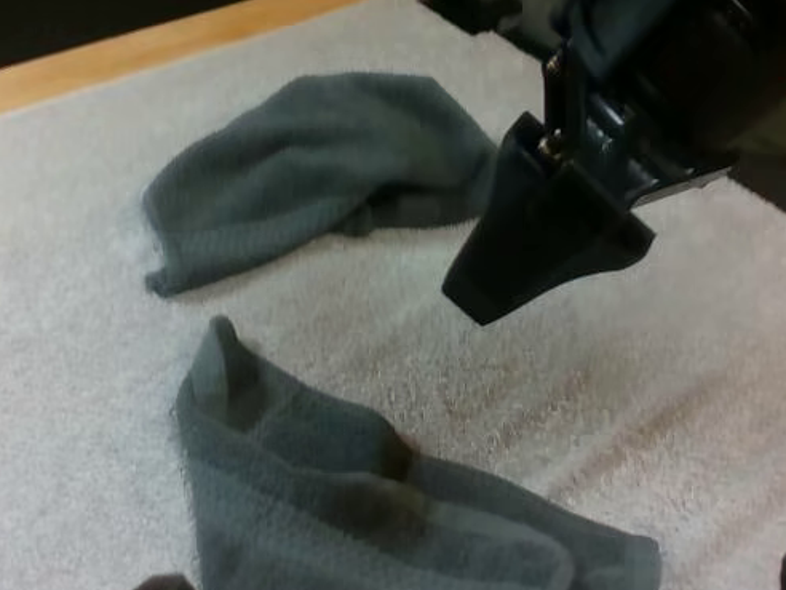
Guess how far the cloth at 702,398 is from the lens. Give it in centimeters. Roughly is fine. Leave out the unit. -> 51
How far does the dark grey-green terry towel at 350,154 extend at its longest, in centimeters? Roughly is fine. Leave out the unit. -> 21
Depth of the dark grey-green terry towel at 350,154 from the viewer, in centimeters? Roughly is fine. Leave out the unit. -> 57
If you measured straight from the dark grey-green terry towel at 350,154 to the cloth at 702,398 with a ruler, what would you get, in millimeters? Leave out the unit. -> 242
